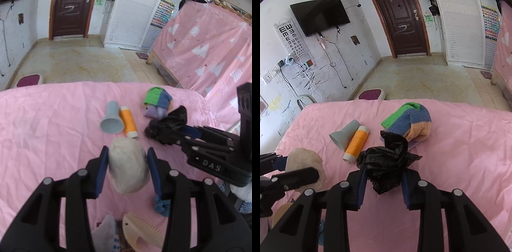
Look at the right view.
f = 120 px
**Question:** What's the distance to the spot at (368, 65) from the camera position? Roughly is fine.
**Answer:** 209 centimetres

**Question:** How far from the camera would you say the crumpled black plastic bag at (384, 161) is? Roughly is fine.
**Answer:** 10 centimetres

**Question:** How much distance lies between the crumpled black plastic bag at (384, 161) and the spot at (368, 65), point to point? Roughly is fine.
**Answer:** 235 centimetres

**Question:** From the camera, how far is the spot at (470, 194)? Roughly is fine.
**Answer:** 8 centimetres

**Question:** How far away does the spot at (292, 164) sit from the point where this was shot? Roughly is fine.
**Answer:** 10 centimetres

**Question:** What is the true 3D distance from the spot at (296, 193) to the spot at (470, 194)? Roughly is fine.
**Answer:** 25 centimetres

